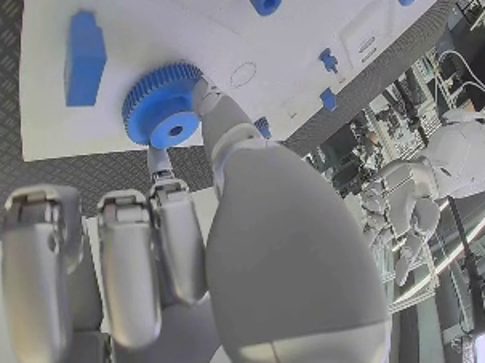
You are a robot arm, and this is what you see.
To reach the blue block at x=85, y=55, the gear would have to move horizontally in the image, toward the left.
toward the blue block at x=85, y=55, the camera-relative depth direction for the gear: closer
